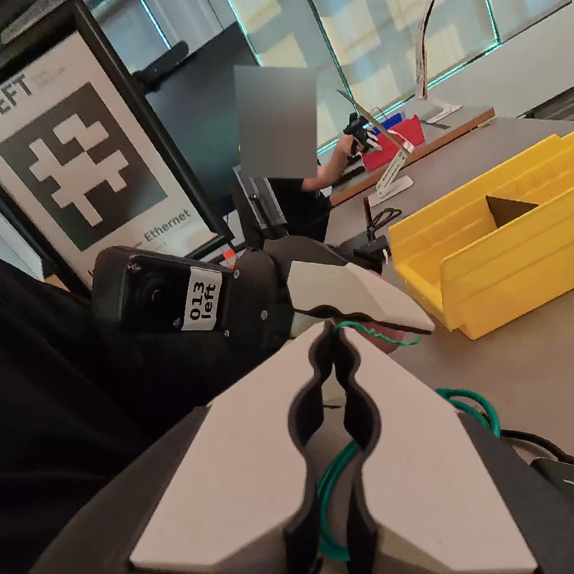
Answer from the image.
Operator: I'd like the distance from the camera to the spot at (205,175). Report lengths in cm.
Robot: 393.1
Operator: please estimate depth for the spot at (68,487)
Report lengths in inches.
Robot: 12.2
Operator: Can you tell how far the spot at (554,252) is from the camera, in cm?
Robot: 40.1
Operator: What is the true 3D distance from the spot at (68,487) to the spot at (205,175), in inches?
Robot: 149.0
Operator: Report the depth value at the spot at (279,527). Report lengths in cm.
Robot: 6.3
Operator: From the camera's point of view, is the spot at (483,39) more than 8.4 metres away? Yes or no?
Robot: No.
